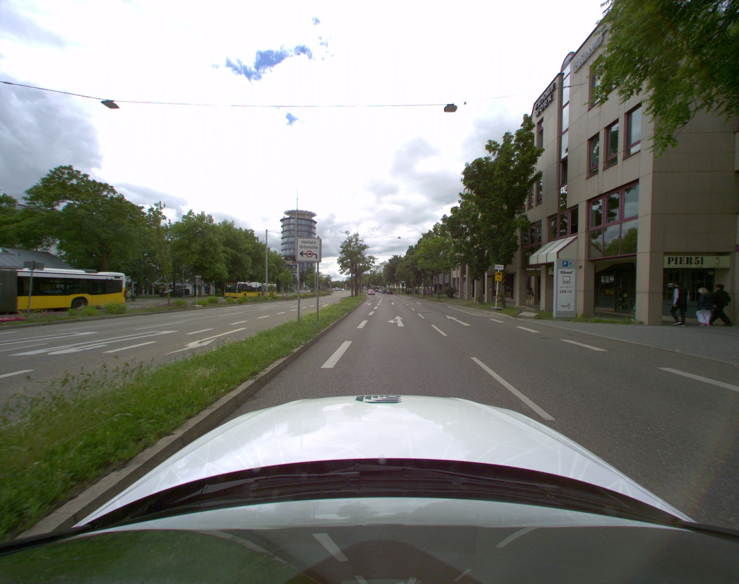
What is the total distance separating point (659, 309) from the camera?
37.9ft

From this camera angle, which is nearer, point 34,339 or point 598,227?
point 34,339

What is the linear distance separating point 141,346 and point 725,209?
2181 centimetres

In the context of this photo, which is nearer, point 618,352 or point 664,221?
point 618,352

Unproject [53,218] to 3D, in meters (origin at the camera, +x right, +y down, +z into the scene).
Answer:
(-29.96, -6.61, 25.81)

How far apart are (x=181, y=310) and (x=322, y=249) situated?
58.1 ft

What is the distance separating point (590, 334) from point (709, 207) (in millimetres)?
8383

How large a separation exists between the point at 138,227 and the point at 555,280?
41.7 meters

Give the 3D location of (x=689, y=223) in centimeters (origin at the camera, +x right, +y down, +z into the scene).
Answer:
(1304, -272, 1145)

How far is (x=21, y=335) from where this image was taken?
10539 millimetres

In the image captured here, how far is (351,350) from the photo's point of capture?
717 cm

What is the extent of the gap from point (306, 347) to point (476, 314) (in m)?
12.6

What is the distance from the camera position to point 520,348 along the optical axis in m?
7.07

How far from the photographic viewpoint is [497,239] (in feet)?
65.7

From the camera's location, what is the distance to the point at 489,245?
819 inches

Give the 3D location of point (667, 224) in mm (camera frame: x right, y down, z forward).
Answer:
(12172, -2684, 11481)

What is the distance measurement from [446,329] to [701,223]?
37.9 feet

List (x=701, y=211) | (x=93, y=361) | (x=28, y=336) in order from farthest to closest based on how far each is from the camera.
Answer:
(x=701, y=211), (x=28, y=336), (x=93, y=361)

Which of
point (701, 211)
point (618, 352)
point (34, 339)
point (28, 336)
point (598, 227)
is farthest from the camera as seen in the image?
point (598, 227)

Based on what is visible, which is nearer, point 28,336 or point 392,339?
point 392,339

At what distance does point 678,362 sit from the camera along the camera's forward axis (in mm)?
5614

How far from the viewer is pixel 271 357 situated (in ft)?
19.0

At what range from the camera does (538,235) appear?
2255 cm
